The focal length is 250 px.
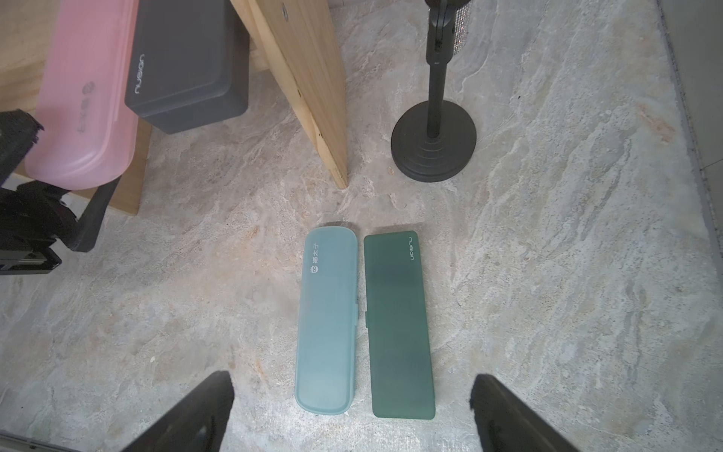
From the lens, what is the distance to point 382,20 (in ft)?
1.408

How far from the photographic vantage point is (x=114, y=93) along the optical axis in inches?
6.81

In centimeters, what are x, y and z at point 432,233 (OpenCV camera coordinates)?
(10.9, -0.6, 33.8)

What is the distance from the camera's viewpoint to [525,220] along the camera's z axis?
0.315m

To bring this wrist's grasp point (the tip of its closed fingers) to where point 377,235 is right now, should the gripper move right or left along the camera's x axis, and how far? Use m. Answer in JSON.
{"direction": "right", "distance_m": 0.034}

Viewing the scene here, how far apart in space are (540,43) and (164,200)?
0.637 m

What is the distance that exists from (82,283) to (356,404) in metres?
0.521

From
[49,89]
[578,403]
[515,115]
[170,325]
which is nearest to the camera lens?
[49,89]

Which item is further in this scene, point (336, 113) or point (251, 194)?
point (251, 194)

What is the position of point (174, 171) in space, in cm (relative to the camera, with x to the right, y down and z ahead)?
(-32.1, -11.4, 46.0)

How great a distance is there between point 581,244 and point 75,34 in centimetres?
51.5

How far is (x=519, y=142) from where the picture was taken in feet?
1.102

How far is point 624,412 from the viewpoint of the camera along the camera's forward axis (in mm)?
256

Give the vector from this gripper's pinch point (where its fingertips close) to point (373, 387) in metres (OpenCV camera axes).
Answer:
(0.026, 0.111, 0.201)

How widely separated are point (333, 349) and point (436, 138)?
0.291 m

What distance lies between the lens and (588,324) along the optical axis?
0.914 ft

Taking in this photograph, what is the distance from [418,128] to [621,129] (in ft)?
0.796

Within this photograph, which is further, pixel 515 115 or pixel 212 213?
pixel 212 213

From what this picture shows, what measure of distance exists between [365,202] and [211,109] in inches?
9.40

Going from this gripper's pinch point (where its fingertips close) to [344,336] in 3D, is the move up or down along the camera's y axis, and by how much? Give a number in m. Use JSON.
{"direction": "down", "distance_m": 0.063}

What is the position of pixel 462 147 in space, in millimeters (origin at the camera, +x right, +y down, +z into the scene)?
(149, -114, 337)

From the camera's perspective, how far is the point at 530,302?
295mm

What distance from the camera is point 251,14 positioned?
0.152 metres

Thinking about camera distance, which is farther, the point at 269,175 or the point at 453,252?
the point at 269,175

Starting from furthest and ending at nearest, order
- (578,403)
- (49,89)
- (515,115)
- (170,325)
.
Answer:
(170,325) → (515,115) → (578,403) → (49,89)

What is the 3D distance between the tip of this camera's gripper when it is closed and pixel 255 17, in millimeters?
195

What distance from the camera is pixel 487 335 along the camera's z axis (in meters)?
0.299
